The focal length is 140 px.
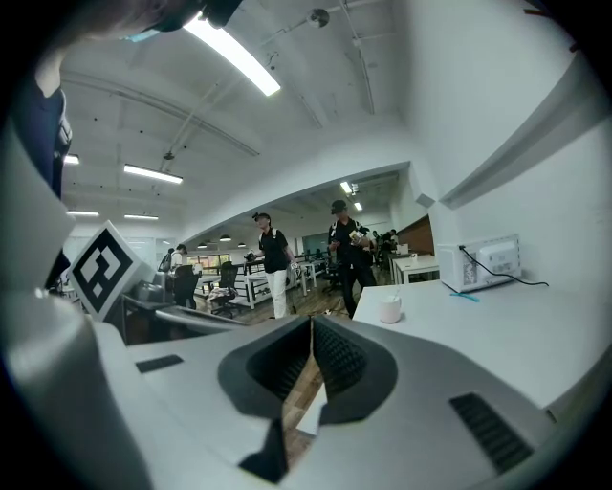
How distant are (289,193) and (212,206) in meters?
2.771

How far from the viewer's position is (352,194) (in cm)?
452.8

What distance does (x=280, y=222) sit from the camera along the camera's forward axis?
5.536 metres

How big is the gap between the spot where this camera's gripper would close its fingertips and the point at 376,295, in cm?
87.8

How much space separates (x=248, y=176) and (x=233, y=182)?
1.839 ft

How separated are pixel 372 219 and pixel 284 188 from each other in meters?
4.076

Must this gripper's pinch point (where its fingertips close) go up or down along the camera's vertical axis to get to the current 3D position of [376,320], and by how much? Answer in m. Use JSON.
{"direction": "down", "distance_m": 0.265}

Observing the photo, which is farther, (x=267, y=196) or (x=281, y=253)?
(x=267, y=196)

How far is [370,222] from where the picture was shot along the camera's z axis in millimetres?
5333

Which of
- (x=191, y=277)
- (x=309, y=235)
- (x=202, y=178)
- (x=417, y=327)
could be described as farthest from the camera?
(x=309, y=235)

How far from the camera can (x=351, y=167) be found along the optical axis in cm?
199.2

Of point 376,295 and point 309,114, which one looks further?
point 309,114

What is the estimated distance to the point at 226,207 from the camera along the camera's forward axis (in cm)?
336.8

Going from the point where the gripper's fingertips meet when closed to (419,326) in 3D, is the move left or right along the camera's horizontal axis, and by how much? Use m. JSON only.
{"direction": "right", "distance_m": 0.403}

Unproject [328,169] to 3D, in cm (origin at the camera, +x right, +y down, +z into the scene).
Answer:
(31.6, -119.6, 215.8)

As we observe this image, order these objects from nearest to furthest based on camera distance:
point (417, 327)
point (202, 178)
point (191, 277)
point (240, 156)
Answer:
1. point (417, 327)
2. point (191, 277)
3. point (240, 156)
4. point (202, 178)

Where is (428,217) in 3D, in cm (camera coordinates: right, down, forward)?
(223.4, -49.3, 220.9)

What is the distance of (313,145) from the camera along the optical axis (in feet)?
7.517

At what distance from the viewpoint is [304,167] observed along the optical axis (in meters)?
2.357

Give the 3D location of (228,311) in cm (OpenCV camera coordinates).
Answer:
(-163.2, 136.2, 254.2)

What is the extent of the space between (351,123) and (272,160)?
167.9 centimetres

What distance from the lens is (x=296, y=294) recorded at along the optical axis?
3.693 m

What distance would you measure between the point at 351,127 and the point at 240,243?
16.549 feet

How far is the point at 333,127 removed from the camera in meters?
2.125

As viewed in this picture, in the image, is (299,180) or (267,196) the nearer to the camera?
(299,180)

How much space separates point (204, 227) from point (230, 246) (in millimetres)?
1517

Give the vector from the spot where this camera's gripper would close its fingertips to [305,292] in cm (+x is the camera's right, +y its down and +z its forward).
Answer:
(-7.5, 115.2, 339.1)
